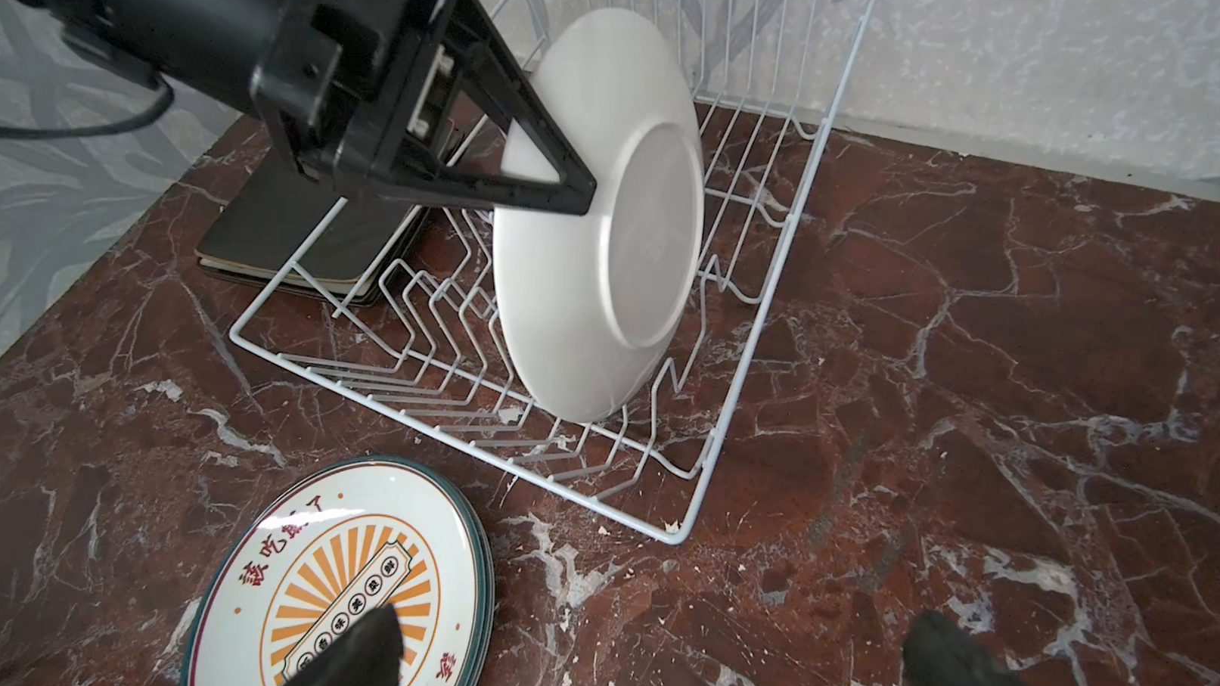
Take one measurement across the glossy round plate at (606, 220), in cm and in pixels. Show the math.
True size ~ 18.9 cm
Opposite edges: (548, 411), (654, 24)
Apparent size = sqrt((654 - 548)**2 + (411 - 24)**2) = 401 px
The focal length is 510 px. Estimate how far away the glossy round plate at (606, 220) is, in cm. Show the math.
Distance from the camera = focal length * true size / apparent size = 510 * 18.9 / 401 = 24.0 cm
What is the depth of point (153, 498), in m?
0.428
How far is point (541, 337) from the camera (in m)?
0.219
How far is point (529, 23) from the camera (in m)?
0.620
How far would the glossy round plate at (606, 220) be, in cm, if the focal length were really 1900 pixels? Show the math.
Distance from the camera = focal length * true size / apparent size = 1900 * 18.9 / 401 = 89.6 cm
